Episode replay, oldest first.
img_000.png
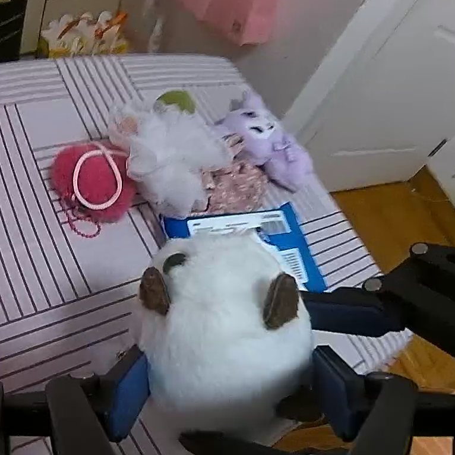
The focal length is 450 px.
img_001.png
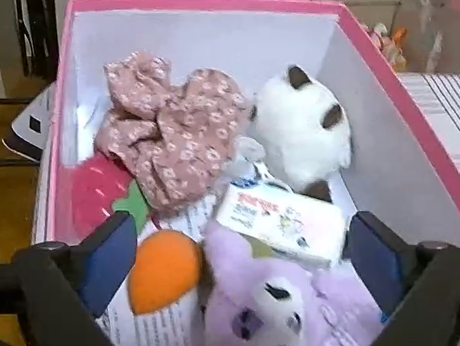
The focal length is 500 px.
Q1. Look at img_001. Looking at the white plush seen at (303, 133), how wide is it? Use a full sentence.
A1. The width of the white plush seen at (303, 133) is 0.080 metres.

